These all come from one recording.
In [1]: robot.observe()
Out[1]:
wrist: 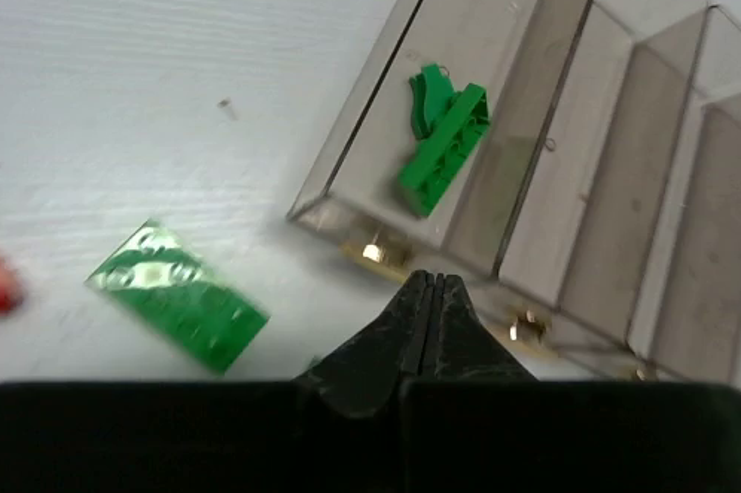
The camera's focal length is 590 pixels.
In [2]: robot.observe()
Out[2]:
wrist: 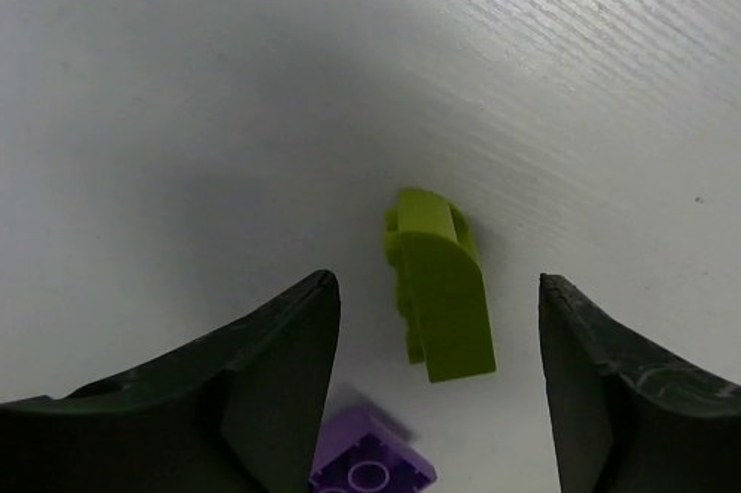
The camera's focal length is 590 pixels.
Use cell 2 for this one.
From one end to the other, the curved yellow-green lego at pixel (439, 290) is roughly 55 millimeters.
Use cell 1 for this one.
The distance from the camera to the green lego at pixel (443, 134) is 283 millimeters.
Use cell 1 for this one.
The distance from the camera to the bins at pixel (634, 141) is 347 millimeters.
